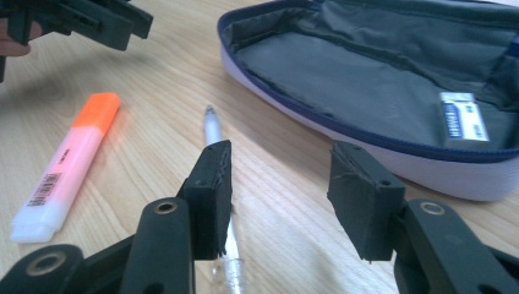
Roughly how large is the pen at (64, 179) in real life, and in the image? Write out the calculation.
Real span ~ 12.0 cm
Edge pixels: (26, 241), (116, 95)
Span in pixels = sqrt((116 - 26)**2 + (241 - 95)**2) = 172 px
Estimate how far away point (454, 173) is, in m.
0.120
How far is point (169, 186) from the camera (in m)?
0.170
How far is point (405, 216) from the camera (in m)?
0.067
